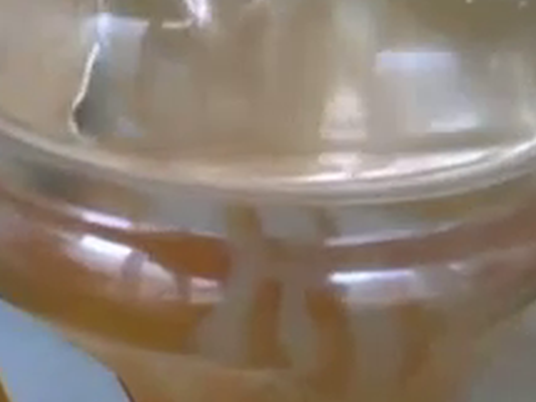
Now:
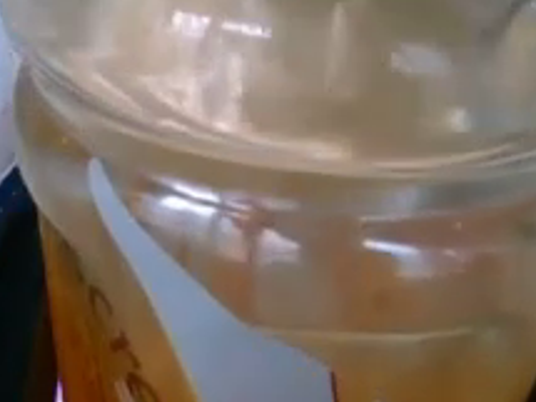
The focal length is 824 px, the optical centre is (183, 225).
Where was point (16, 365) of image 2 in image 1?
on the gripper
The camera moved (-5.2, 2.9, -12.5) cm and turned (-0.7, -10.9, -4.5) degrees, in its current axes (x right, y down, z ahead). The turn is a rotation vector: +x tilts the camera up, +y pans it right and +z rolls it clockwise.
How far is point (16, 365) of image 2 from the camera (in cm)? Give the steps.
Same point in image 1: it moves with the camera, so can't triangulate
Depth by eye: about 8.9 cm
